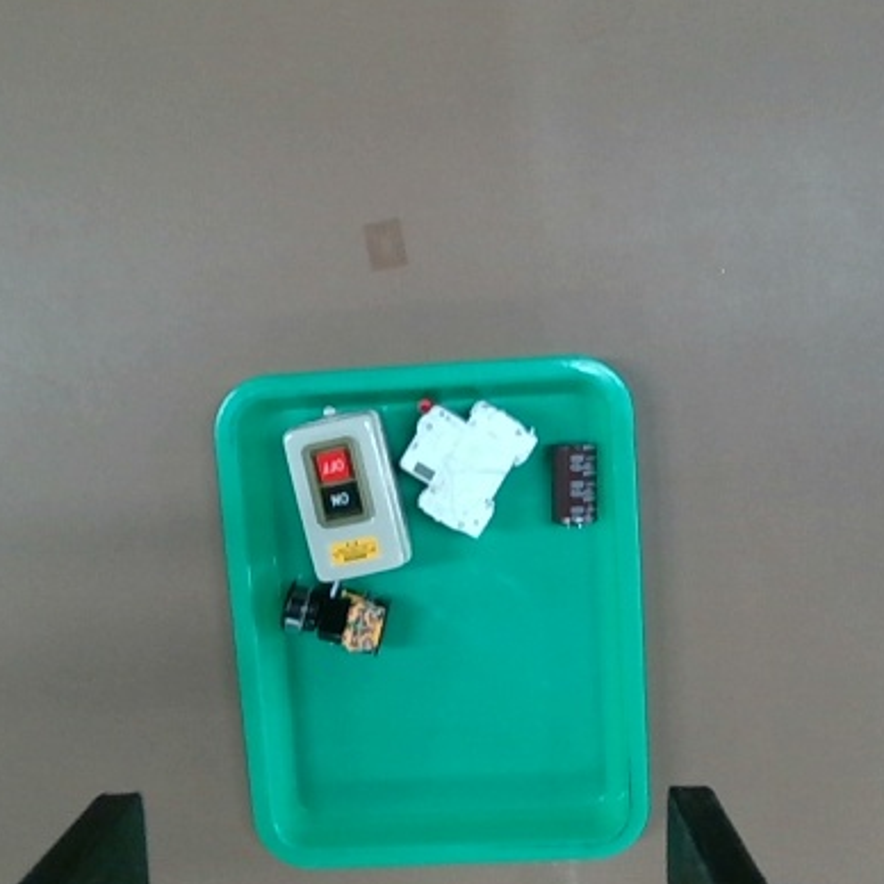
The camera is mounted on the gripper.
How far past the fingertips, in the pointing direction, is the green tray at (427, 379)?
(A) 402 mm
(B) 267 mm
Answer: (A) 402 mm
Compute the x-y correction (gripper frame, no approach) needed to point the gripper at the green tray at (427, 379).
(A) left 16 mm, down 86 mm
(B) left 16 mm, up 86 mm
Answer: (B) left 16 mm, up 86 mm
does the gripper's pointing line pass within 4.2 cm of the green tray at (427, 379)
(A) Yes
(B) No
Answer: (B) No
